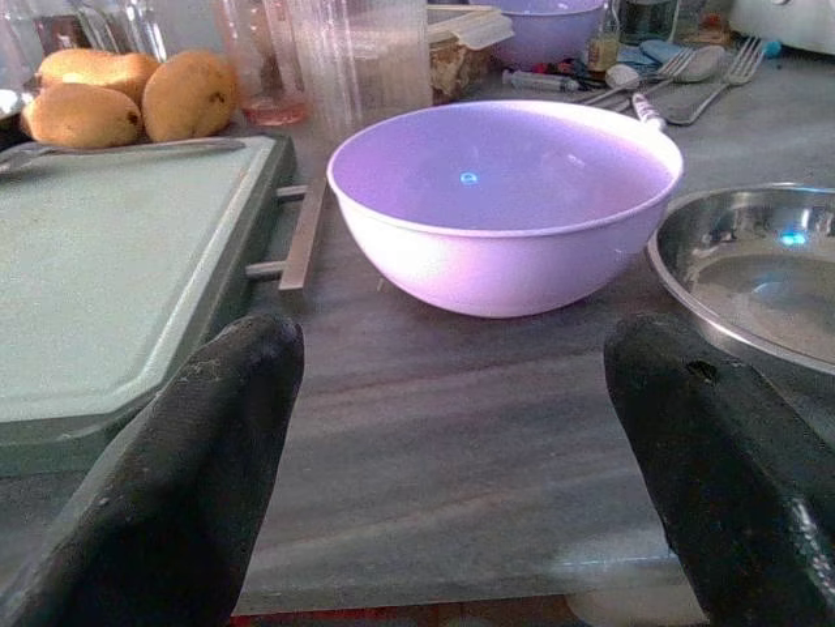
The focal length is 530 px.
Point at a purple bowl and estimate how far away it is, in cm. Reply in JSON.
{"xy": [502, 196], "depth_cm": 26.0}
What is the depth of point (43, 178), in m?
0.342
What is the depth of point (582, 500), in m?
0.155
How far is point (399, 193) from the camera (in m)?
0.249
